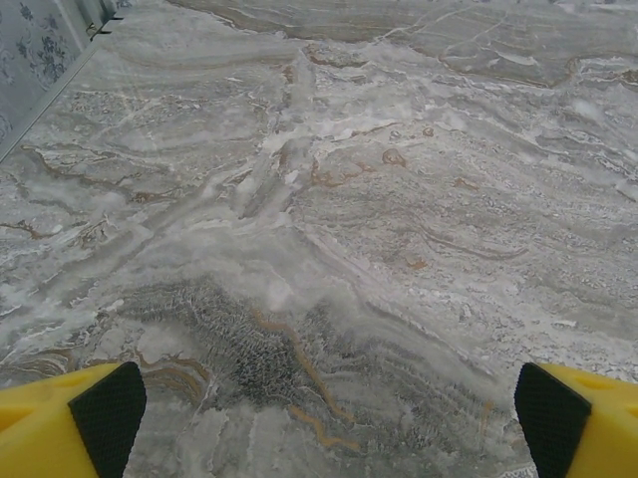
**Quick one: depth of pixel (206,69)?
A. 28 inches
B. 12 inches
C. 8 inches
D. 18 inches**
B

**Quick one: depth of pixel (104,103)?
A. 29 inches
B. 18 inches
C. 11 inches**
C

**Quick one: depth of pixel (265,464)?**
5 inches.

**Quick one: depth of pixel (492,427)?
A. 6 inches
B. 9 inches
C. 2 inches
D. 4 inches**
A

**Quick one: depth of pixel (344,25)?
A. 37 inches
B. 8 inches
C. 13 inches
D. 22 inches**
C

